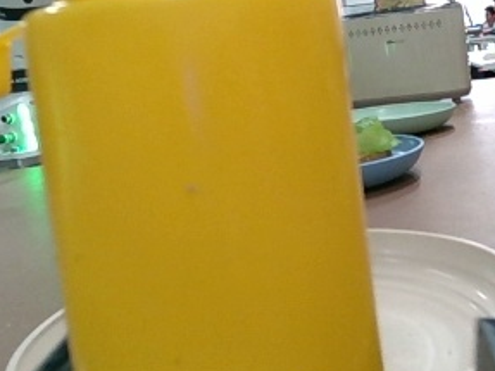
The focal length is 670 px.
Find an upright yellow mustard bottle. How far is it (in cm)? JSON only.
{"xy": [204, 176], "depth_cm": 8.3}
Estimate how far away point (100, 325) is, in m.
0.088
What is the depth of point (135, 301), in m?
0.085
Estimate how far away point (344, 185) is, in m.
0.097
